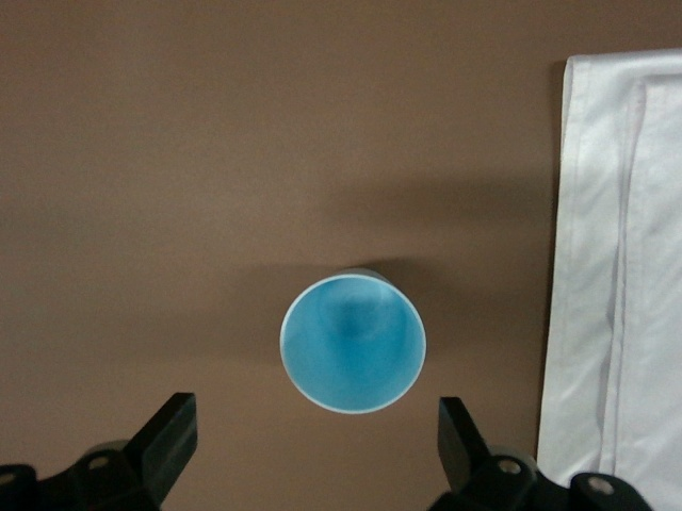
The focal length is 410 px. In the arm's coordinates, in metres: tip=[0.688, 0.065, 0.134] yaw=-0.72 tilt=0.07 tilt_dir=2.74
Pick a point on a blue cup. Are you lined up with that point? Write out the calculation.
Blue cup: pixel (354, 335)
Where the gripper would land: (343, 325)
Gap right in the image ~ 0.008 m
Gap up in the image ~ -0.008 m
Image right, in the arm's axes = (cos(yaw), sin(yaw)) = (cos(-0.72), sin(-0.72)) = (0.752, -0.659)
Image up, in the arm's axes = (-sin(yaw), cos(yaw)) = (0.659, 0.752)
Move = gap right * image right + gap up * image up = 0.008 * (0.752, -0.659) + (-0.008) * (0.659, 0.752) = (0.001, -0.011) m
Goal = tip + move = (0.688, 0.065) + (0.001, -0.011) = (0.689, 0.054) m
Distance to move = sqrt(0.001**2 + (-0.011)**2) = 0.011 m
Lined up (within 0.02 m)? 0.011 < 0.02, so yes
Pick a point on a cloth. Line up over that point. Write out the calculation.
Cloth: pixel (612, 396)
Where the gripper would land: (343, 325)
Gap right in the image ~ 0.191 m
Gap up in the image ~ -0.054 m
Image right, in the arm's axes = (cos(yaw), sin(yaw)) = (cos(-0.72), sin(-0.72)) = (0.752, -0.659)
Image up, in the arm's axes = (-sin(yaw), cos(yaw)) = (0.659, 0.752)
Move = gap right * image right + gap up * image up = 0.191 * (0.752, -0.659) + (-0.054) * (0.659, 0.752) = (0.108, -0.166) m
Goal = tip + move = (0.688, 0.065) + (0.108, -0.166) = (0.796, -0.101) m
Distance to move = sqrt(0.108**2 + (-0.166)**2) = 0.198 m
Lined up before the move (within 0.02 m)? 0.198 >= 0.02, so no
